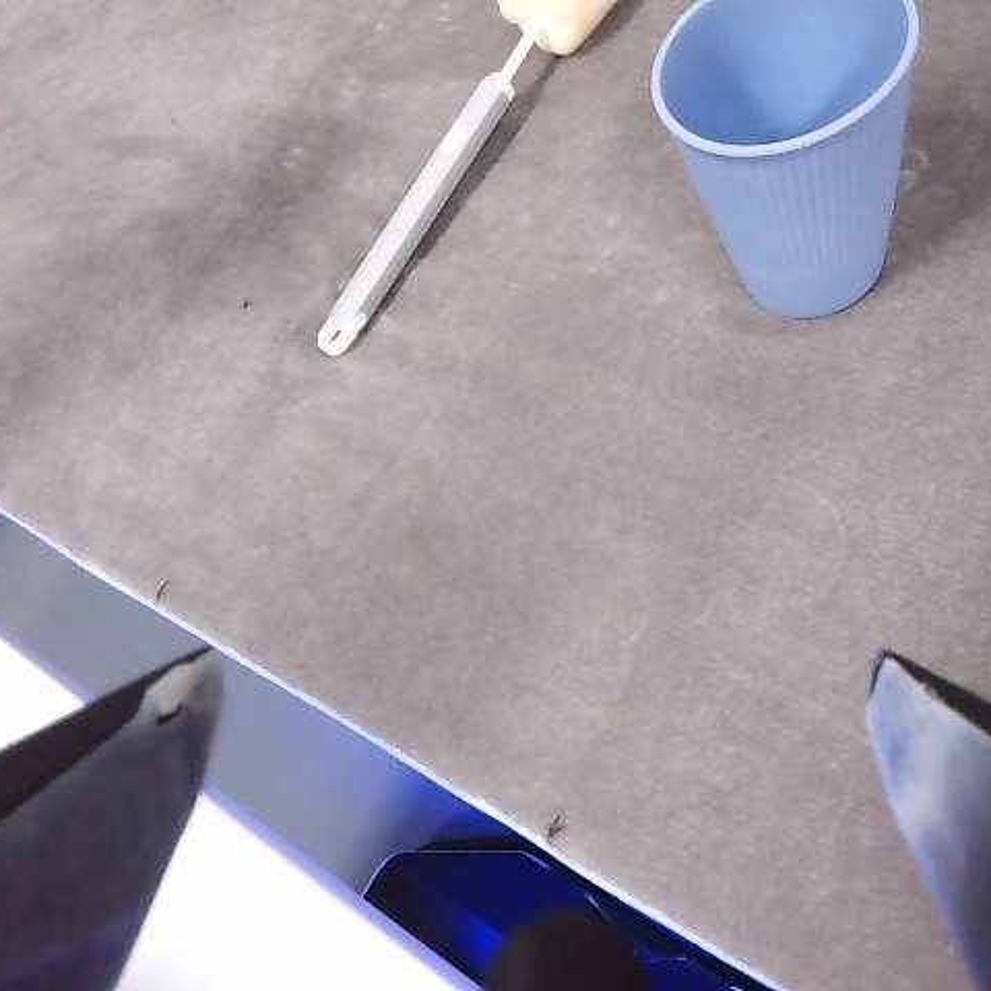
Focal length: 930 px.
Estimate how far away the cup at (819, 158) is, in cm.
31.1
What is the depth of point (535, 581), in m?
0.365
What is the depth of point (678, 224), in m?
0.415
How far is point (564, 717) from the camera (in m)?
0.337
